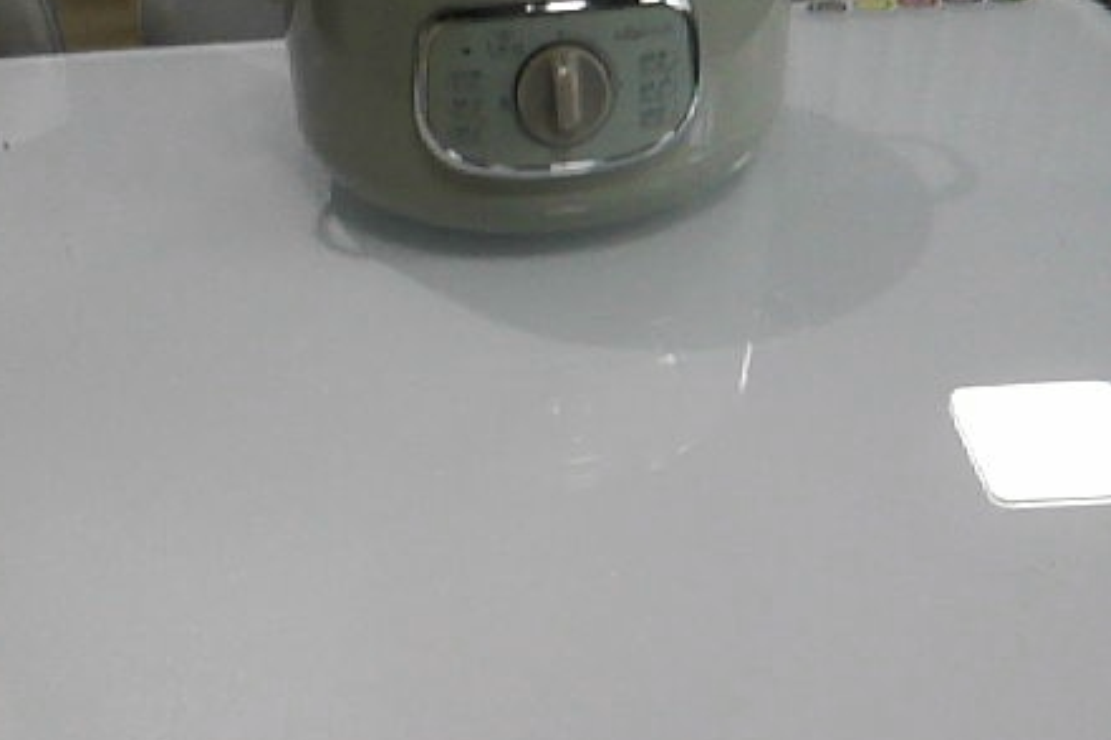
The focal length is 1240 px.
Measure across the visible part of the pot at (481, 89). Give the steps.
True span ~ 22.8 cm
Edge pixels: (296, 90), (781, 90)
Span in pixels = 781 - 296 = 485 px
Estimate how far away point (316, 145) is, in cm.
59.9
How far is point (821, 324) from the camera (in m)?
0.53
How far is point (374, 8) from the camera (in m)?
0.51
